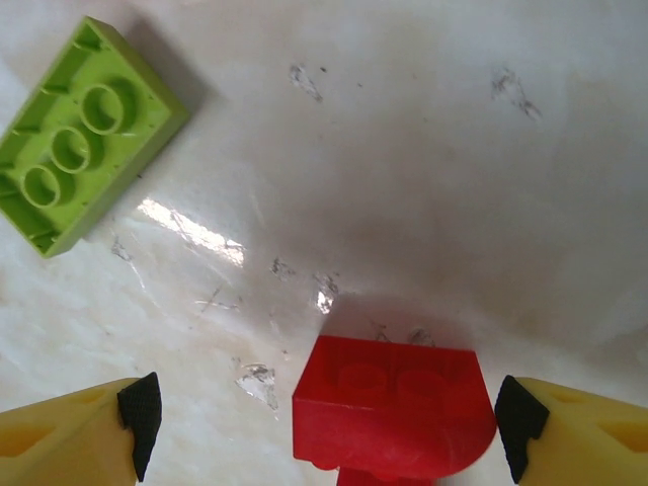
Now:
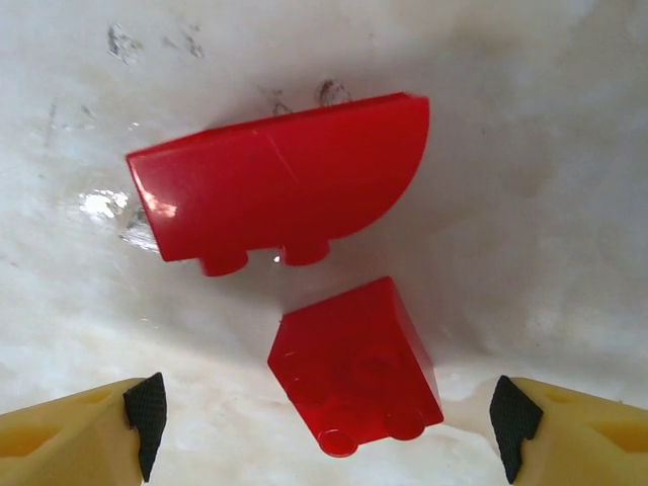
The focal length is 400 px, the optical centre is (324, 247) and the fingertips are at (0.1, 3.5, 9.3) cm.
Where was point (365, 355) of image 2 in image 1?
out of view
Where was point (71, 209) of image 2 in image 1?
[204, 354]
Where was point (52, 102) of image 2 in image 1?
[217, 288]
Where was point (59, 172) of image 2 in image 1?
[204, 329]
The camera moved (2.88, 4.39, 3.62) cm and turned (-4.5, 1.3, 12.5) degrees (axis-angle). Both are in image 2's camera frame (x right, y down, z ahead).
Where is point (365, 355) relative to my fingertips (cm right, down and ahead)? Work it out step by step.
Same point in image 1: out of view, so can't triangulate
Depth by eye ≈ 8.5 cm
Right of the camera = (x − centre x) × depth / focal length = (365 − 324) × 8.5 / 400 = 0.9 cm
Down from the camera = (y − centre y) × depth / focal length = (355 − 247) × 8.5 / 400 = 2.3 cm
From the fingertips = (right, down, depth) − fingertips = (0.9, 2.3, 8.5) − (0.1, 3.5, 9.3) = (0.8, -1.2, -0.8) cm
Between the fingers? maybe
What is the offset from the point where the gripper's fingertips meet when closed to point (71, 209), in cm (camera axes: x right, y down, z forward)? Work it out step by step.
Same point in image 1: (204, 354)
Lens distortion: small
Corrected for the turn = (204, 354) rotated by (4.5, -1.3, -12.5) degrees = (219, 346)
Shift in x = 219 − 71 = 148 px
Pixels from centre = 219 − 324 = -105 px
Depth = (focal length × move right − pixels from centre × move ahead) / shift = (400 × 2.88 − (-105) × 3.62) / 148 = (1152 − (-380.1)) / 148 = 1532.1 / 148 = 10.4 cm
Right of the camera = (x − centre x) × depth / focal length = (71 − 324) × 10.4 / 400 = -6.6 cm
Down from the camera = (y − centre y) × depth / focal length = (209 − 247) × 10.4 / 400 = -1.0 cm
From the fingertips = (right, down, depth) − fingertips = (-6.6, -1.0, 10.4) − (0.1, 3.5, 9.3) = (-6.7, -4.5, 1.1) cm
Between the fingers? no
